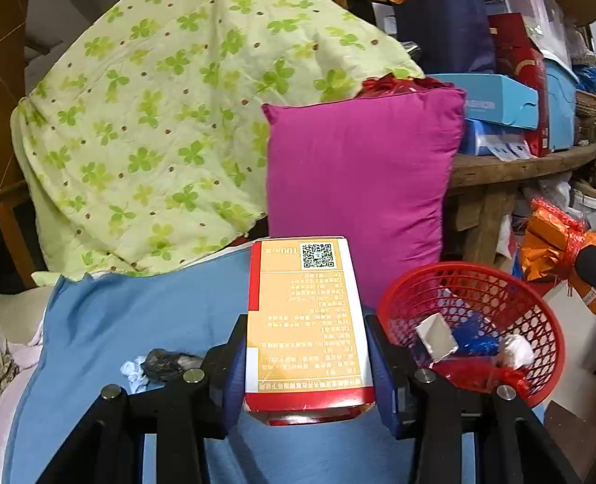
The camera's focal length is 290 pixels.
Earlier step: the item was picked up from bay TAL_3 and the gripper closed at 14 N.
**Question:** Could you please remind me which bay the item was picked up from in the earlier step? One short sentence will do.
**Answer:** The item was picked up from bay TAL_3.

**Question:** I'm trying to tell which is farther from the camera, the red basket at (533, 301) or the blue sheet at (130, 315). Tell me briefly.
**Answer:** It's the blue sheet.

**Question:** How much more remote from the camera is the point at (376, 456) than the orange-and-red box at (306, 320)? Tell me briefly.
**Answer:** 14.9 centimetres farther.

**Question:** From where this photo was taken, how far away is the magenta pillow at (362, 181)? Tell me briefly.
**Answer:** The depth is 39.0 centimetres.

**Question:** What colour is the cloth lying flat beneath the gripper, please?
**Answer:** Blue

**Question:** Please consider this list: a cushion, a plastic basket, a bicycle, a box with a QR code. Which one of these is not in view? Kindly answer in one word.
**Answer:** Bicycle

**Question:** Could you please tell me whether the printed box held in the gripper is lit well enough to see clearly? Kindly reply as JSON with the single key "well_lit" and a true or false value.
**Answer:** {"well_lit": true}

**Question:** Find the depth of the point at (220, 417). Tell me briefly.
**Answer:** 6.7 centimetres from the camera.

